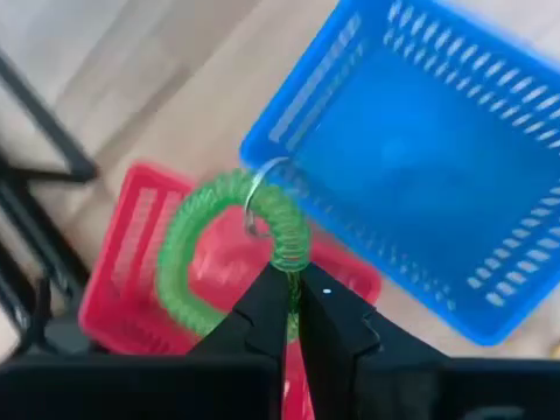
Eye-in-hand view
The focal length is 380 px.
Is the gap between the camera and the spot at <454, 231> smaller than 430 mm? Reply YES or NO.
YES
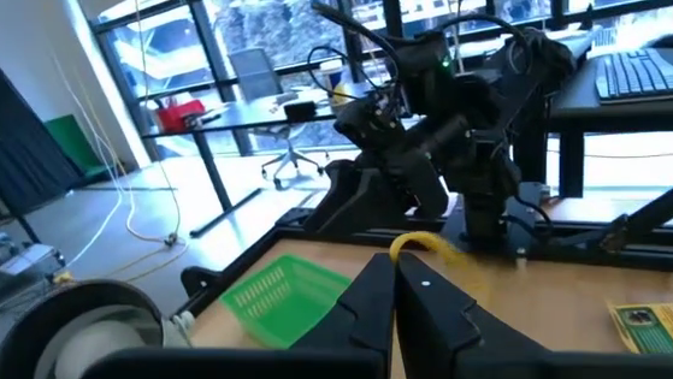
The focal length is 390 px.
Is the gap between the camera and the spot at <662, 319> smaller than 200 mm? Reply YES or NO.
NO
